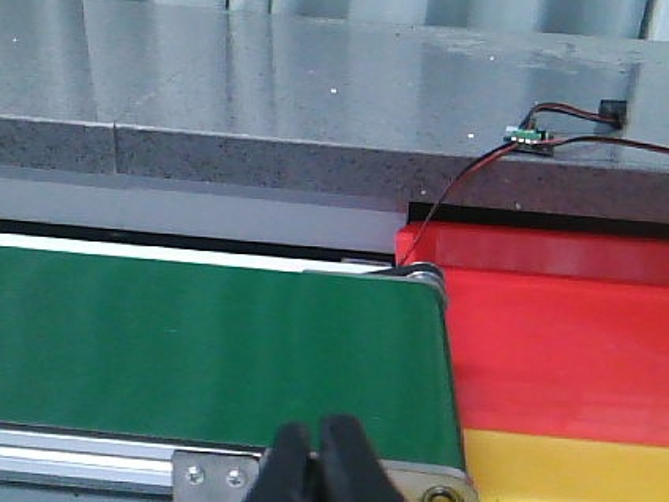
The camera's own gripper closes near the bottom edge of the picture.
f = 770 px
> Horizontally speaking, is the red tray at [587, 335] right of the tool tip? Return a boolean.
True
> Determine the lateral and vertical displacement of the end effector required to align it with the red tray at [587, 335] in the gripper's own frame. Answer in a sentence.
It's 177mm to the right and 151mm down.
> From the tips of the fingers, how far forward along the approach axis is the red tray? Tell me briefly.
Roughly 371mm ahead of the tips.
